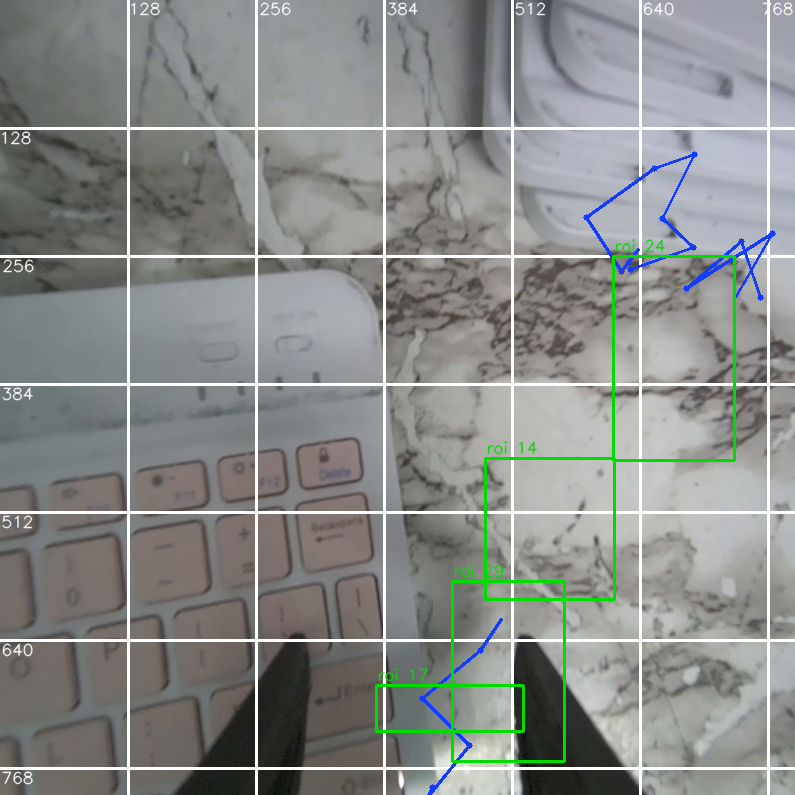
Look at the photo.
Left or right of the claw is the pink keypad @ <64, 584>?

left

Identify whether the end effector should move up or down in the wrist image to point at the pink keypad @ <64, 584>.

up

